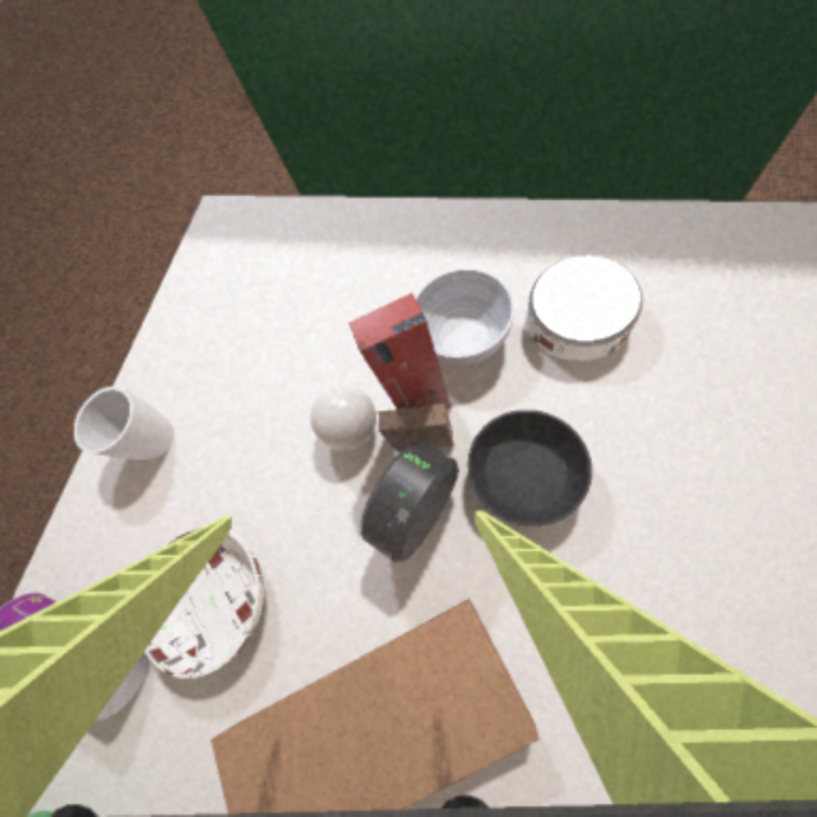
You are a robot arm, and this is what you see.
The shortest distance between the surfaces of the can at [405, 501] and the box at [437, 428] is 0.7 cm.
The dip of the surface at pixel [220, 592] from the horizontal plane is 0°.
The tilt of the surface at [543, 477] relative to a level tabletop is 0°.
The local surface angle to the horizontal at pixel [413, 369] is 90°.
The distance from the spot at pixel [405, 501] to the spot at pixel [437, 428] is 6.6 cm.
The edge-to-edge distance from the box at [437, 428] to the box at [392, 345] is 0.5 cm.
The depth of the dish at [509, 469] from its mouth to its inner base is 2.6 cm.
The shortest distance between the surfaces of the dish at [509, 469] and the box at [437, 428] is 1.7 cm.
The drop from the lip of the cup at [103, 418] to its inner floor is 6.1 cm.
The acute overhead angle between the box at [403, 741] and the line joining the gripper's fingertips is 26°.
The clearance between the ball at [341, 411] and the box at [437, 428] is 1.2 cm.
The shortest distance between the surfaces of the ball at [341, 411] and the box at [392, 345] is 1.8 cm.
